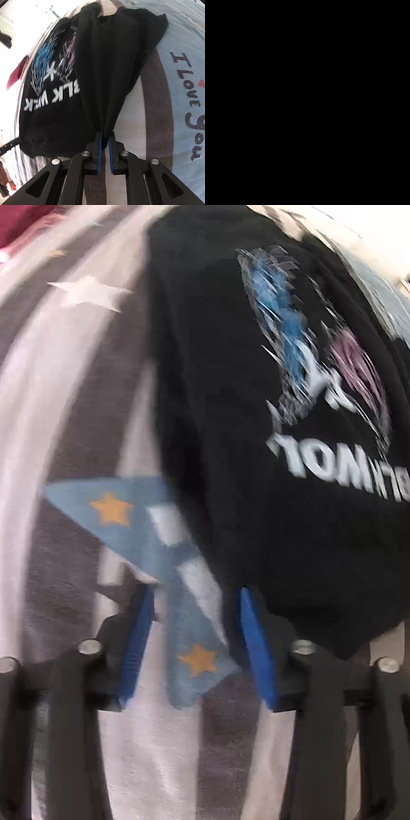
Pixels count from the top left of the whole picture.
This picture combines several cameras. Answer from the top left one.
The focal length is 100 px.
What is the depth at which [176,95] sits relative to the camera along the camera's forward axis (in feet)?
0.418

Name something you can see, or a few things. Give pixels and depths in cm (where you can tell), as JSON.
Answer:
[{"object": "maroon garment", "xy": [17, 74]}, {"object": "cover", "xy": [199, 62]}, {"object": "T-shirt", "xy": [104, 62], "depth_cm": 13.6}]

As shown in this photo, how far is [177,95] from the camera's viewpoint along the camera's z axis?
4.96 inches

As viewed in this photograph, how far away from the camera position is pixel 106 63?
0.136 meters

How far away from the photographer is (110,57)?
135mm
